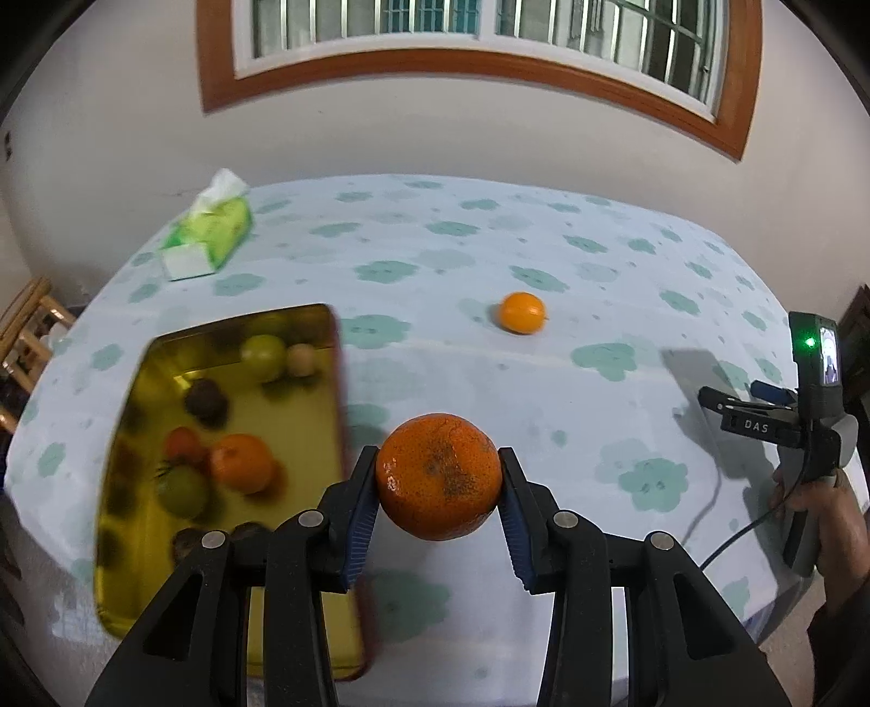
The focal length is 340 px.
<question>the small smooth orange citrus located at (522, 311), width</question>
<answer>40 mm wide.</answer>
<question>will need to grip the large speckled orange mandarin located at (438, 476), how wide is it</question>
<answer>roughly 39 mm</answer>
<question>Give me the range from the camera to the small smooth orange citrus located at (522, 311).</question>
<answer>It's roughly 270 mm from the lens.</answer>
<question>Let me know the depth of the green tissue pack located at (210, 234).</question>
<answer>I'd say 328 mm.</answer>
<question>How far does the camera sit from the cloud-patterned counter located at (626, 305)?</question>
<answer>328 mm from the camera.</answer>
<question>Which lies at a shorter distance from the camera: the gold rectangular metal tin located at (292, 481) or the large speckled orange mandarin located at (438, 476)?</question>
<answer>The large speckled orange mandarin is closest.</answer>
